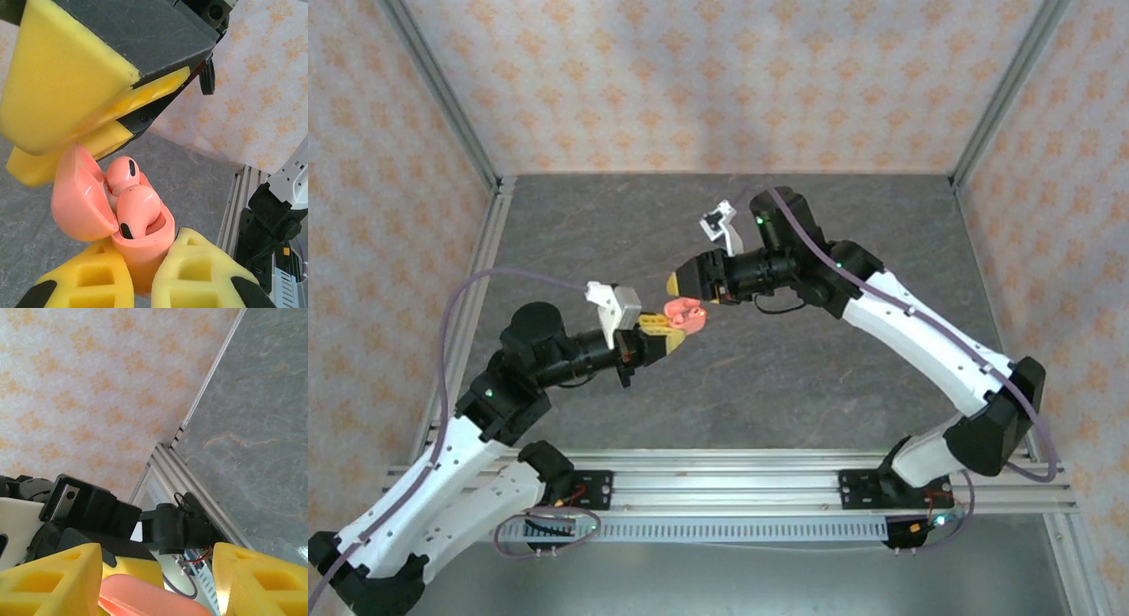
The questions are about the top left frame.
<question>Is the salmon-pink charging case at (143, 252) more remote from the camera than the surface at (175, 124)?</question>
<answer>no</answer>
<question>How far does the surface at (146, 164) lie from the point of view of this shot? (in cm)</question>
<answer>66.5 cm</answer>
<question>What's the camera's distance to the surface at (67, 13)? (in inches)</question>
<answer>2.4 in</answer>
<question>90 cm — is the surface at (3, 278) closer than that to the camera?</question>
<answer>yes</answer>
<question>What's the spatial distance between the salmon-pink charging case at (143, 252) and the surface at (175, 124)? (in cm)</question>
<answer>77.0 cm</answer>
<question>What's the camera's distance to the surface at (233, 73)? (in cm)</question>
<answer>69.7 cm</answer>
